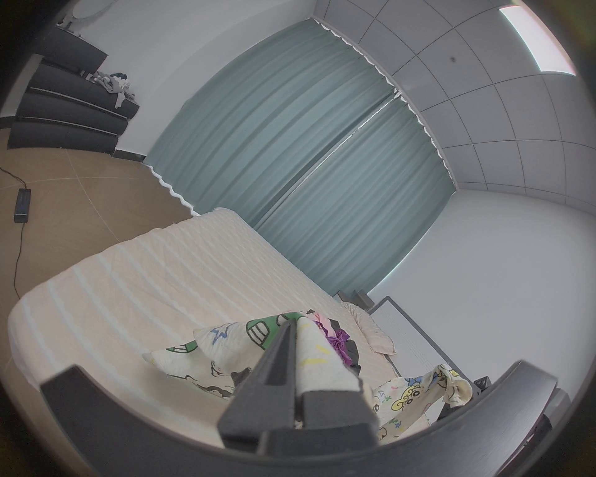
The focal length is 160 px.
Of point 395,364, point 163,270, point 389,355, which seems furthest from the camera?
point 389,355

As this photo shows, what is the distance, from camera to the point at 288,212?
1.708 m

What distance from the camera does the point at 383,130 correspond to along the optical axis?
156.2 cm

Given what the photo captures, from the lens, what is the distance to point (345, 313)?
1516 mm

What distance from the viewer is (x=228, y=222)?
108.0 cm

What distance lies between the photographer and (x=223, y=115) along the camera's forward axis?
1378mm

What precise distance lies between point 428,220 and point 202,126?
3.136 m

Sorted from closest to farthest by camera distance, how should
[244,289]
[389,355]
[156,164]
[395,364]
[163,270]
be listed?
[163,270]
[244,289]
[395,364]
[389,355]
[156,164]

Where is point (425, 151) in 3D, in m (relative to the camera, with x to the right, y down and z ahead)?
(1.753, -1.195, 1.673)

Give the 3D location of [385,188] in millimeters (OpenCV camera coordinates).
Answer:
(1064, -606, 1752)

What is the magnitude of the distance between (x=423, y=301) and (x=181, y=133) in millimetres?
3259

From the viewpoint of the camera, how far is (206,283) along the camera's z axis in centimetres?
49.1

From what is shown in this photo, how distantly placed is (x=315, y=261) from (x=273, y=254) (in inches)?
29.20

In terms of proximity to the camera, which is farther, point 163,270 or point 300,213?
point 300,213

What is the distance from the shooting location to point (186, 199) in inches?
62.77

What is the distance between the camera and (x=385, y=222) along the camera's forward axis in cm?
186.9

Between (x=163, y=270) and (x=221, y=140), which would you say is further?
(x=221, y=140)

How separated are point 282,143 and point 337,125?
63.4 cm

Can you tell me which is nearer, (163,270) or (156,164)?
(163,270)

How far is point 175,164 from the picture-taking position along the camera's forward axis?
4.806 ft

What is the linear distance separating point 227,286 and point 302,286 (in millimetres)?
748

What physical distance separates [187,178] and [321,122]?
160.7 centimetres

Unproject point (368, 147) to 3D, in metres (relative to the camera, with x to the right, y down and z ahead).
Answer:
(0.820, -1.045, 1.603)
